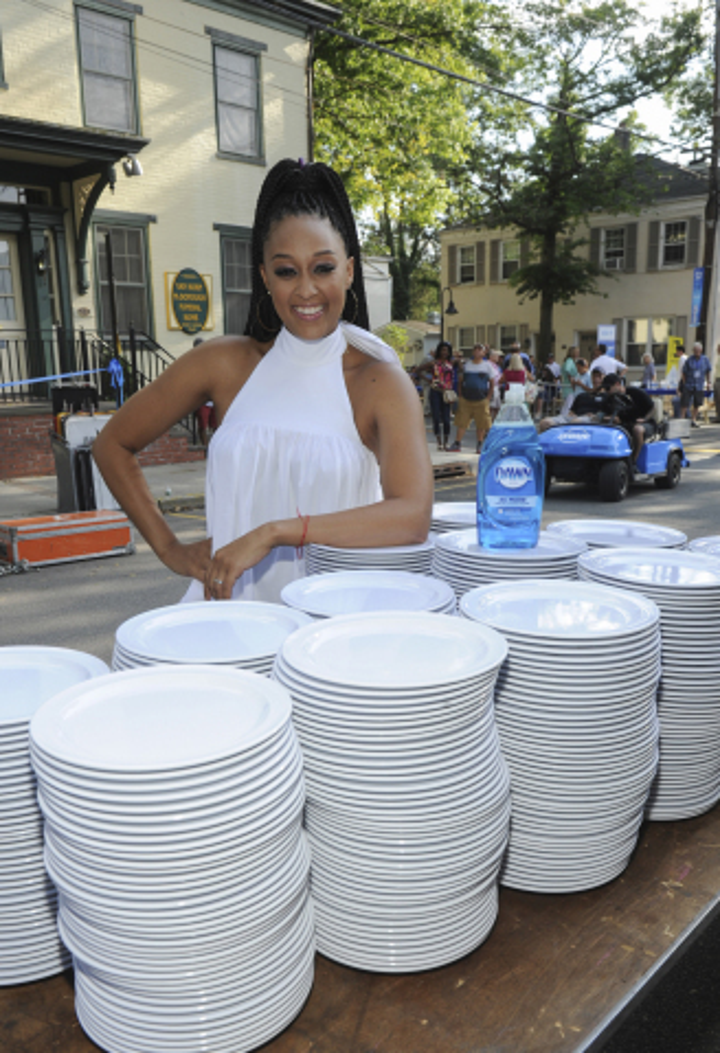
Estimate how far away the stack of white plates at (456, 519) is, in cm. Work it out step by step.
Edges: (431, 517), (476, 517)
Physical size ≈ 14.3 cm
Apparent size = 476 - 431 = 45 px
Focal length ≈ 810 px
Distance = focal length · physical size / apparent size = 810 · 14.3 / 45 = 257.4 cm
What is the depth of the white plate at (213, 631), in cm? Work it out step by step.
Edges: (124, 621), (310, 623)
Physical size ≈ 34.8 cm
Apparent size = √((310 - 124)² + (623 - 621)²) = 186 px
Distance = focal length · physical size / apparent size = 810 · 34.8 / 186 = 151.5 cm
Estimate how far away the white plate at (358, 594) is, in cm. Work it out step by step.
Edges: (280, 596), (453, 590)
Physical size ≈ 37.5 cm
Apparent size = √((453 - 280)² + (596 - 590)²) = 173 px
Distance = focal length · physical size / apparent size = 810 · 37.5 / 173 = 175.6 cm
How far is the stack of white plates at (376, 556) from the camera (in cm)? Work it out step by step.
Edges: (305, 562), (432, 555)
Physical size ≈ 32.0 cm
Apparent size = √((432 - 305)² + (562 - 555)²) = 127 px
Distance = focal length · physical size / apparent size = 810 · 32.0 / 127 = 204.1 cm
